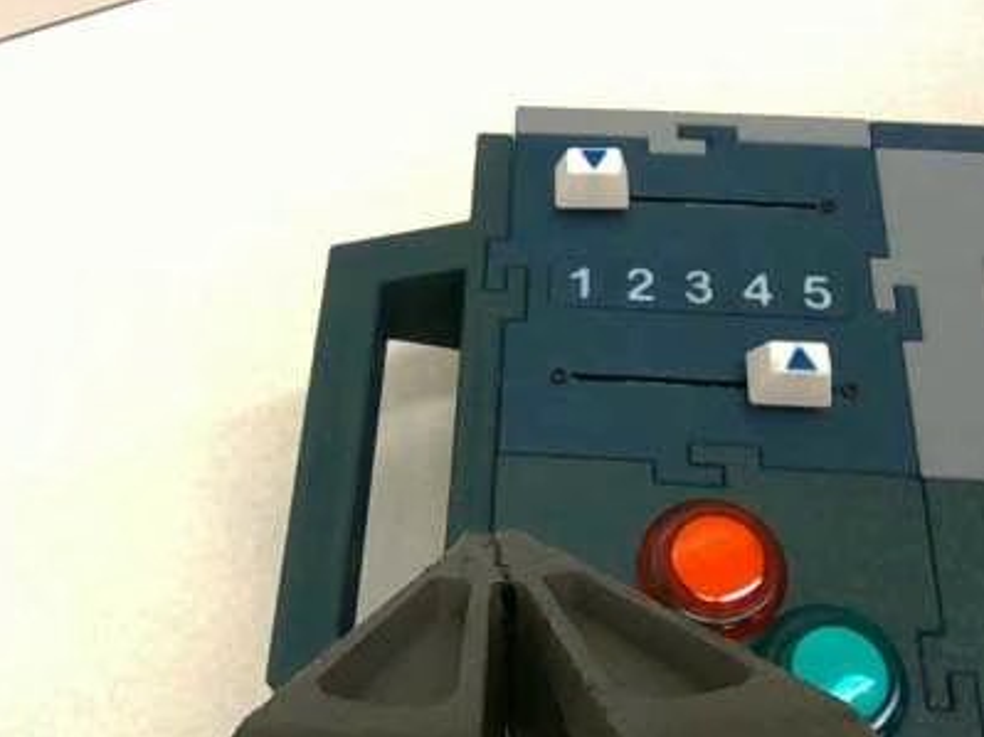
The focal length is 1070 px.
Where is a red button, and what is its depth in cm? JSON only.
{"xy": [711, 563], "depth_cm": 23.3}
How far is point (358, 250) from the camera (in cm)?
28.3
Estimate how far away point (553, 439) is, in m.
0.257
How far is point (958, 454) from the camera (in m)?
0.252
